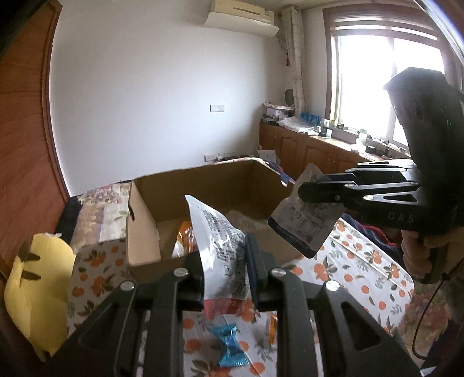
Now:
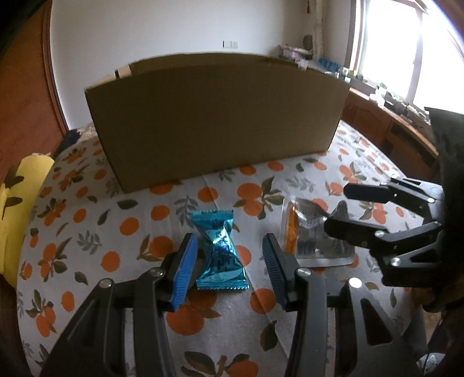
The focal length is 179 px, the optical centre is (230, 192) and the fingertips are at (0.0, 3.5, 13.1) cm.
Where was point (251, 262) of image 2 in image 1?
[248, 349]
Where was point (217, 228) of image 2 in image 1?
[227, 335]
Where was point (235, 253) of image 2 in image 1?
[239, 346]
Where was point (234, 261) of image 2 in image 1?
[239, 350]
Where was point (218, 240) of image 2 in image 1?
[228, 342]
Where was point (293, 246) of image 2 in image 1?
[273, 339]
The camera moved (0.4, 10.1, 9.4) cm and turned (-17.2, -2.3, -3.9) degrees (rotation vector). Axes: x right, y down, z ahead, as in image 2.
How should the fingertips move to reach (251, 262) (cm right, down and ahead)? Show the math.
Same point in image 1: (248, 349)
Lens distortion: too large to triangulate
Depth ≈ 13.6 cm
Right of the camera ≈ 1.7 cm
Down from the camera ≈ 5.7 cm
From the fingertips = (right, down, depth) - fingertips = (1.7, 5.7, 13.6) - (0.0, 3.5, 13.1) = (1.7, 2.2, 0.5) cm
Between the fingers? no
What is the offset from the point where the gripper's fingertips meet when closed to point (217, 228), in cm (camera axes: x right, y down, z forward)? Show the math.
Same point in image 1: (227, 335)
Lens distortion: too large to triangulate
Depth ≈ 13.7 cm
Right of the camera = (x - centre x) · depth / focal length = (217 - 230) · 13.7 / 179 = -1.0 cm
Down from the camera = (y - centre y) · depth / focal length = (228 - 192) · 13.7 / 179 = 2.8 cm
From the fingertips = (right, down, depth) - fingertips = (-1.0, 2.8, 13.7) - (0.0, 3.5, 13.1) = (-1.0, -0.7, 0.6) cm
Between the fingers? maybe
